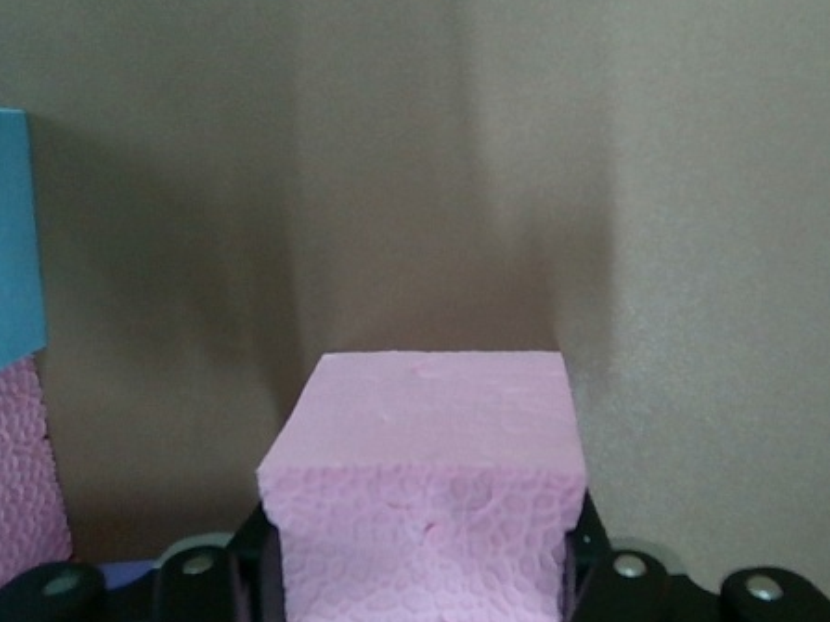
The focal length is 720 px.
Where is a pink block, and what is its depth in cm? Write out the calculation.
Position in the image: (424, 474)
Edge pixels: (273, 522), (574, 522)
Size in pixels = 574 − 273 = 301 px
True size ≈ 5.1 cm
Distance = focal length × true size ÷ size in pixels = 720 × 5.1 ÷ 301 = 12.2 cm
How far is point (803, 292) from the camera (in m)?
0.176
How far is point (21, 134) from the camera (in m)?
0.171
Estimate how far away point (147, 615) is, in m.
0.100
